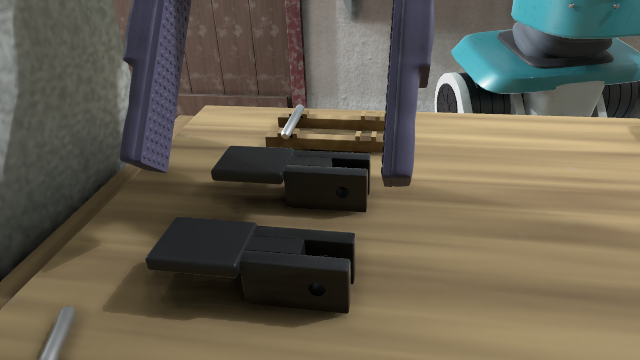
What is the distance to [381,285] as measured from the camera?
20.1 centimetres

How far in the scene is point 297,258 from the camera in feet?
0.603

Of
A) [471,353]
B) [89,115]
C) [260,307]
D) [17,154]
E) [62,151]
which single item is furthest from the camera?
[89,115]

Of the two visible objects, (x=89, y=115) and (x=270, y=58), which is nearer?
(x=89, y=115)

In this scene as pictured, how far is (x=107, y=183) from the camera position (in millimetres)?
308

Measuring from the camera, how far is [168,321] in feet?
0.618

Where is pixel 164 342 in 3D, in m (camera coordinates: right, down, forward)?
(-0.058, 0.060, 0.180)

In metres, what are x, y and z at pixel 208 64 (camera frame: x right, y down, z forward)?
(-0.403, -0.418, 1.750)

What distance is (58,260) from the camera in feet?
0.734

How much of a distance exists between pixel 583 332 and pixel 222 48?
1678 mm

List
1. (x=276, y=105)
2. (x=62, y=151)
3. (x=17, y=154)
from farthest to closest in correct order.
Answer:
(x=276, y=105)
(x=62, y=151)
(x=17, y=154)

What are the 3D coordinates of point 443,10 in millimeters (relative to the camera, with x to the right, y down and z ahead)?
(382, -524, 1497)

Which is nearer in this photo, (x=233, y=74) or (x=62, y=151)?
(x=62, y=151)

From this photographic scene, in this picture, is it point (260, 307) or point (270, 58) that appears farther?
point (270, 58)

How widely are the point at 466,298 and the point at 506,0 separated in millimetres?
1476

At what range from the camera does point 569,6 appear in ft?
2.122

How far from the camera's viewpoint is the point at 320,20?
158.0 centimetres

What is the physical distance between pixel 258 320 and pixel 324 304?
2.6cm

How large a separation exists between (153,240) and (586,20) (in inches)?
25.64

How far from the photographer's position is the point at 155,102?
0.209 meters

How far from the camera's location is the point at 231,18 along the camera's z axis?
164.9 centimetres

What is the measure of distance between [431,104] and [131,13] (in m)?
1.528

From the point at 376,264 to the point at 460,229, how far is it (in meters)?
0.049
